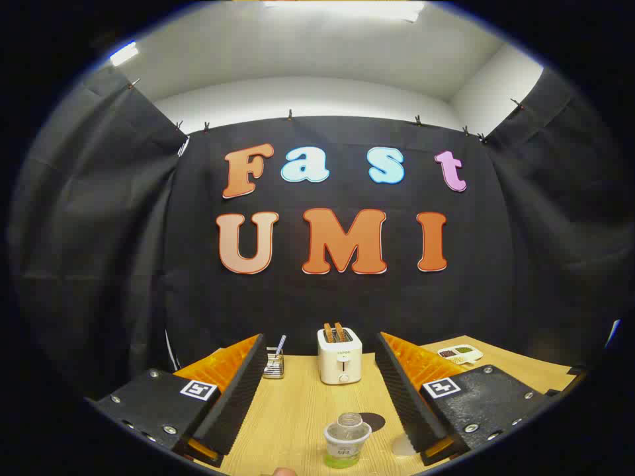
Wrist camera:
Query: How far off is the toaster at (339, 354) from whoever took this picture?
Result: The camera is 45.4 centimetres from the toaster at (339, 354).
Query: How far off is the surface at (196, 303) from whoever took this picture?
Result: The camera is 75.1 centimetres from the surface at (196, 303).
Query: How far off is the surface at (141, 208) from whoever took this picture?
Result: The camera is 70.5 centimetres from the surface at (141, 208).
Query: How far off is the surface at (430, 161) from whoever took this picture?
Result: The camera is 91.9 centimetres from the surface at (430, 161).
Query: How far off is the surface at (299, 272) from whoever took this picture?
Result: The camera is 78.8 centimetres from the surface at (299, 272).
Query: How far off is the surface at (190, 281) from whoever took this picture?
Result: The camera is 76.8 centimetres from the surface at (190, 281).
